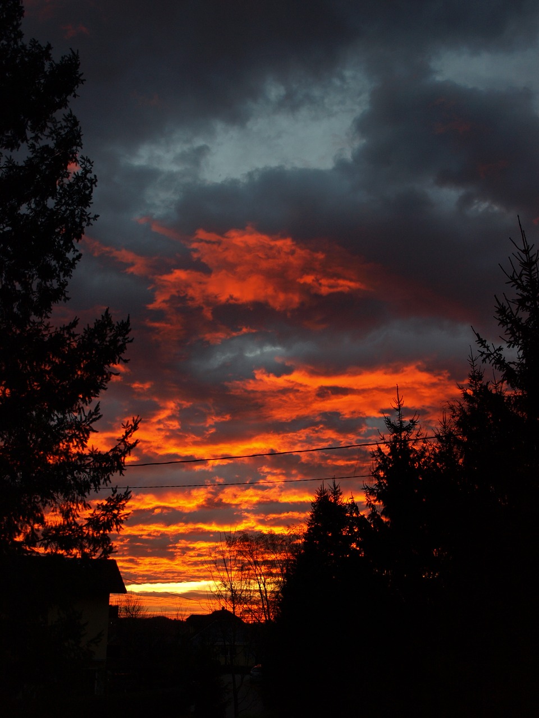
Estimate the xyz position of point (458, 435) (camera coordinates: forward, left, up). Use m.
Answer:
(24.83, -7.93, -3.18)

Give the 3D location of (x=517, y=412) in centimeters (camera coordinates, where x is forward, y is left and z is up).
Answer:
(1513, -632, -135)

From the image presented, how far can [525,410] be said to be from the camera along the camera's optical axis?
1295cm

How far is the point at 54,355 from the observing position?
45.1 feet

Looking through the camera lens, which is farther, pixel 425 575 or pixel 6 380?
pixel 425 575

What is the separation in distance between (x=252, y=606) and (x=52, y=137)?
38592mm

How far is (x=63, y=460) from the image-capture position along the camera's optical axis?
13453 mm

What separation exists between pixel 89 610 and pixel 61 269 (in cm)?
2237

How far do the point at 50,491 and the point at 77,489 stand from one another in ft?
2.10

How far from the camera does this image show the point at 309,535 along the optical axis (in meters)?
32.2

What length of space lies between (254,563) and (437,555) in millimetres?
28730

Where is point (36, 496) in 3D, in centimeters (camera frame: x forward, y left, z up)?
(1280, 502, -296)

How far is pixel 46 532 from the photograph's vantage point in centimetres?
1283

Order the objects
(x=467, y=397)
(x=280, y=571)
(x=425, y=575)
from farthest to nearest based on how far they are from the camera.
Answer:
(x=280, y=571), (x=467, y=397), (x=425, y=575)

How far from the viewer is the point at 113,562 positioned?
101ft

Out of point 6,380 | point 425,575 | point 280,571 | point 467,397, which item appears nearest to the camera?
point 6,380

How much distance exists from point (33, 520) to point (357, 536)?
1317 centimetres

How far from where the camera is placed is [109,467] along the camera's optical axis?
13.7 metres

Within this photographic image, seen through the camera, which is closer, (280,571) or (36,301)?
(36,301)

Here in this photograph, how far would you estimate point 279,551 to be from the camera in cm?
4897

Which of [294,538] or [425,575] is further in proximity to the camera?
[294,538]

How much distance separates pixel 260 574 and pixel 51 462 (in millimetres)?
37557

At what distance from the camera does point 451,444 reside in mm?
23875
